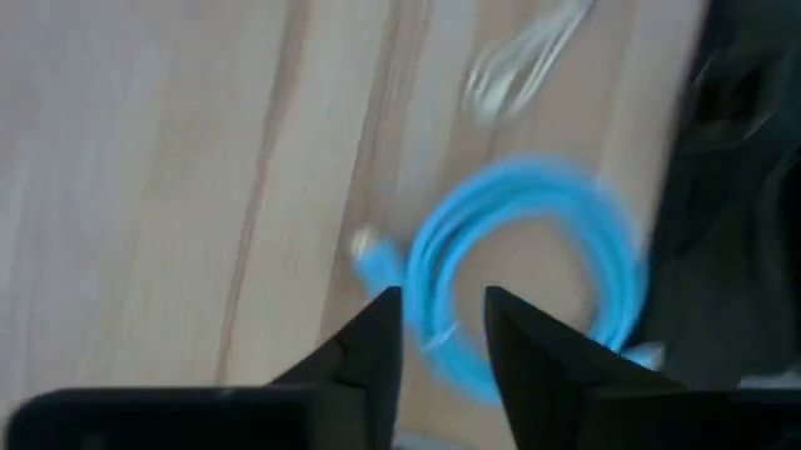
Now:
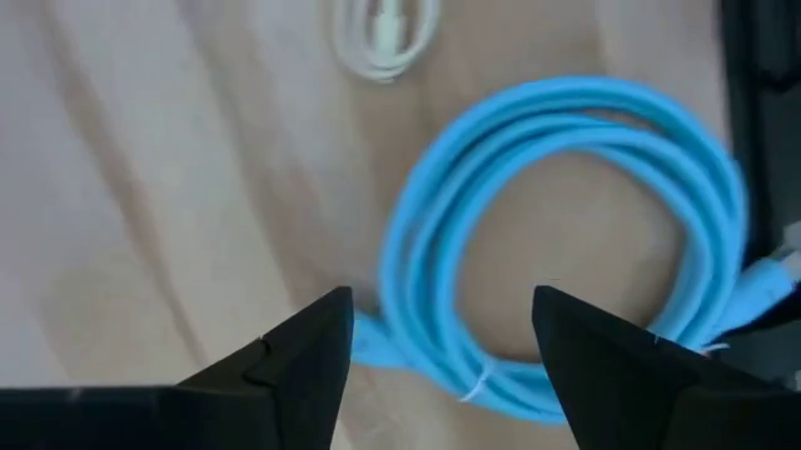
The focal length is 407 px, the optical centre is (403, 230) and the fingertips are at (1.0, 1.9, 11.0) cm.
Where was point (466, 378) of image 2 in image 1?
[436, 329]
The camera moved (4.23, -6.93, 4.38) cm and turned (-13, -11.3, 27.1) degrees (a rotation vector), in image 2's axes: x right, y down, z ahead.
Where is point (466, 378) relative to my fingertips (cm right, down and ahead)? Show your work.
Match in image 1: (436, 329)
Lens distortion: small
With the camera's turn undone = (436, 329) rotated by (13, 11.3, -27.1) degrees = (536, 195)
Parallax in y = 195 - 378 = -183 px
Pixels from centre = 195 - 230 = -35 px
Depth = (focal length * move down - pixels from centre * move ahead) / parallax = (407 * (-6.93) - (-35) * 4.38) / (-183) = (-2820.51 - (-153.3)) / (-183) = -2667.21 / (-183) = 14.6 cm
Right of the camera = (x - centre x) * depth / focal length = (466 - 403) * 14.6 / 407 = 2.3 cm
Down from the camera = (y - centre y) * depth / focal length = (378 - 230) * 14.6 / 407 = 5.3 cm
Offset = (right, down, depth) - fingertips = (2.3, 5.3, 14.6) - (1.0, 1.9, 11.0) = (1.3, 3.4, 3.6) cm
Is that point where the fingertips would close? no
